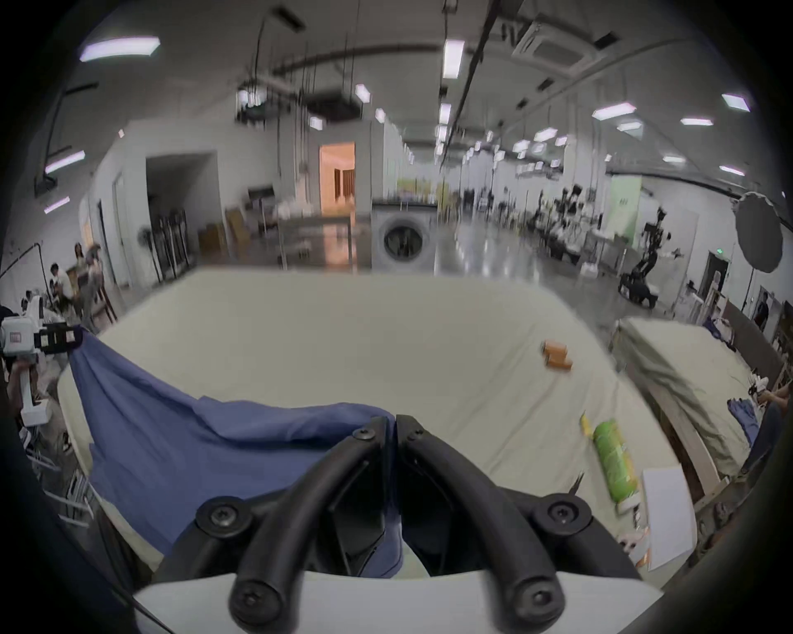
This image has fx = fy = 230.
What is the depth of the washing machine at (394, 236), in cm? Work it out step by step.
Real span ≈ 58.7 cm
Endpoints: (371, 236), (436, 237)
Span in pixels = √((436 - 371)² + (237 - 236)²) = 65 px
Depth = focal length · real span / span in pixels = 230 · 58.7 / 65 = 207.7 cm
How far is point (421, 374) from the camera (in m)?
0.493
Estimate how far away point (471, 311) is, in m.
0.736
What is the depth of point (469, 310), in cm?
74.2
